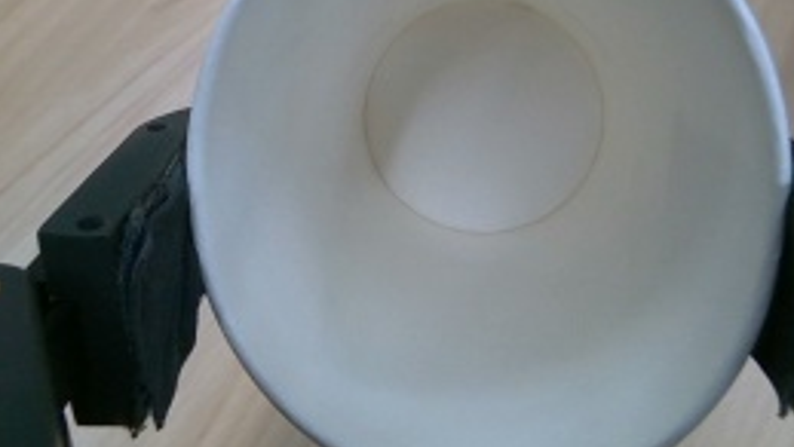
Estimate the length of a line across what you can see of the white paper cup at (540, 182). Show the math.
Real size: about 7.3 cm
Endpoints: (192, 141), (779, 211)
Size in the image = sqrt((779 - 192)^2 + (211 - 141)^2) = 591 px
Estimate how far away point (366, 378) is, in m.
0.089
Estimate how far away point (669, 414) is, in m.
0.079
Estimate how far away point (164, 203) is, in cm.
8.0
